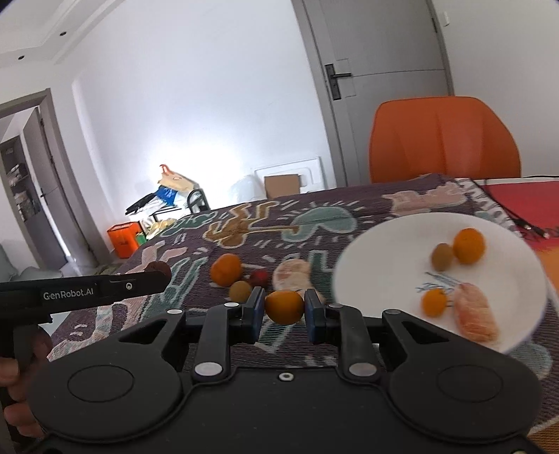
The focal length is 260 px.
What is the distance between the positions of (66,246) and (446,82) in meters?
4.121

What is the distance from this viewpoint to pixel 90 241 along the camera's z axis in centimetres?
238.0

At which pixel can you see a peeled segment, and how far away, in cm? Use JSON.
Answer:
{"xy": [476, 316], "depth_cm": 15.2}

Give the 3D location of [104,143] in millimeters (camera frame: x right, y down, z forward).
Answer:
(-1656, -794, 1989)

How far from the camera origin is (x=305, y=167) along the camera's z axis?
169.5 cm

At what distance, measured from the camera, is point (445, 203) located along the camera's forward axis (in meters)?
0.345

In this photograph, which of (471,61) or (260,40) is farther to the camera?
(260,40)

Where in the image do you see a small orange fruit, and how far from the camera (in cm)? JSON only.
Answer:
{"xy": [284, 306], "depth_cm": 11.4}

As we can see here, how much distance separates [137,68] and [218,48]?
29.41 inches

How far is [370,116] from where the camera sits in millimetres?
1461

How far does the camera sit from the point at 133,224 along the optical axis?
2128 millimetres

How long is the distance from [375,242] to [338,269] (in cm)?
6.4

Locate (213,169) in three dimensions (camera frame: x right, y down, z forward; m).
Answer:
(-0.496, -0.429, 1.893)

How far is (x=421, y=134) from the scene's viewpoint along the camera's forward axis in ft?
2.094

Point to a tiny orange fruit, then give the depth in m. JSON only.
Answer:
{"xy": [433, 302], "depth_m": 0.187}

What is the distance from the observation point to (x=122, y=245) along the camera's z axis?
7.473 feet

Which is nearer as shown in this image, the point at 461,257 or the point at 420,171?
the point at 461,257

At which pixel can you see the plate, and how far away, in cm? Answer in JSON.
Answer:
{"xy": [392, 244], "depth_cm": 27.1}

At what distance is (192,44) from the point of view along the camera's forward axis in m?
1.459

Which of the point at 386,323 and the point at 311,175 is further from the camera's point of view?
the point at 311,175

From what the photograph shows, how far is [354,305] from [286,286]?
0.084 metres

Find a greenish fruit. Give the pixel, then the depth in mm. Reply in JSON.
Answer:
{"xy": [442, 256], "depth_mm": 227}
